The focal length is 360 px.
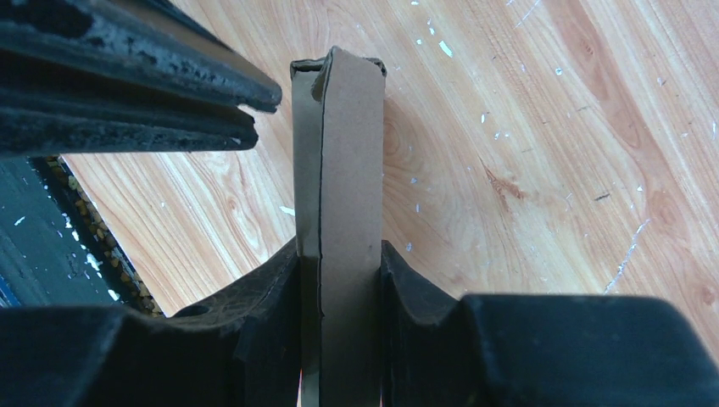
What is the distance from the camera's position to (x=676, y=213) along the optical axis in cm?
17.4

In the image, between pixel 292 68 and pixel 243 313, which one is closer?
pixel 243 313

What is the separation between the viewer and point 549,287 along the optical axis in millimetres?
186

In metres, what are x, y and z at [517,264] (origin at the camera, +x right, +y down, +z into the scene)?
(0.083, 0.032, 0.186)

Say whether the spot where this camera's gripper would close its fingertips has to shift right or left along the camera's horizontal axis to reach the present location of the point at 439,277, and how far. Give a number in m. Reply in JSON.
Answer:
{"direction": "right", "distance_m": 0.050}

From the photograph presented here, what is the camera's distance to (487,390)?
0.029 metres

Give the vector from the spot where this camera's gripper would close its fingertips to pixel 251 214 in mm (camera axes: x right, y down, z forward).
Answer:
(-51, -11, 50)

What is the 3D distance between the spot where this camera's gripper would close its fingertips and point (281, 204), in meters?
0.061

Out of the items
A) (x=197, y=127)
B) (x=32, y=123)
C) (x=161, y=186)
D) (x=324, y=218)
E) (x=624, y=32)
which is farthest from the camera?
(x=161, y=186)

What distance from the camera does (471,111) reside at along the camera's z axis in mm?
179

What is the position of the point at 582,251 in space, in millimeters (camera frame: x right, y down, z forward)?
(114, 25, 182)

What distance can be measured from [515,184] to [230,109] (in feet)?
0.480

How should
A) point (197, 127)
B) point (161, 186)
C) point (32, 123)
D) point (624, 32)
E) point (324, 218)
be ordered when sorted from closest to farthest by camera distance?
1. point (32, 123)
2. point (197, 127)
3. point (324, 218)
4. point (624, 32)
5. point (161, 186)

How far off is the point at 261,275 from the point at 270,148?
106 mm

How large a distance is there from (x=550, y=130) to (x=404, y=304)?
0.460 feet

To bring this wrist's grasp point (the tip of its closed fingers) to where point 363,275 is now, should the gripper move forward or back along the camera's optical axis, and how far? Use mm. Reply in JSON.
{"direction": "back", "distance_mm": 41}

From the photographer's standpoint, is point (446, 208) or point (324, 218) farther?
point (446, 208)

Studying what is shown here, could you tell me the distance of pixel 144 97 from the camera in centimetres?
6.5

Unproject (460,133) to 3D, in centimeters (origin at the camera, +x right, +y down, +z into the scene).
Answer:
(5.2, -3.4, 18.1)

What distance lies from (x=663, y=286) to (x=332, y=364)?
176mm

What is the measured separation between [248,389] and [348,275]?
0.049 meters

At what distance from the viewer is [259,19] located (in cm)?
18.4

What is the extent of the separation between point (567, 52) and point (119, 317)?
0.656ft

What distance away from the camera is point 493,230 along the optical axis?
0.609ft

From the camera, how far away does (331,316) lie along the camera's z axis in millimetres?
105

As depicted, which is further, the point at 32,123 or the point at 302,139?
the point at 302,139

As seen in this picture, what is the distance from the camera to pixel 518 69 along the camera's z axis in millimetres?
173
